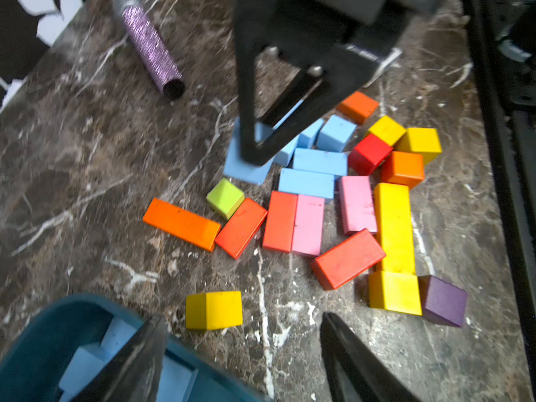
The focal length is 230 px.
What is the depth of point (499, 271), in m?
0.219
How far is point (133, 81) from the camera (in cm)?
37.3
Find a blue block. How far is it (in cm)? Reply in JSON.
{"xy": [297, 182], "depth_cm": 25.9}
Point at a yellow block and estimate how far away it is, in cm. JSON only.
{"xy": [212, 310], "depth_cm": 20.7}
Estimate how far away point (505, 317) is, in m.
0.205
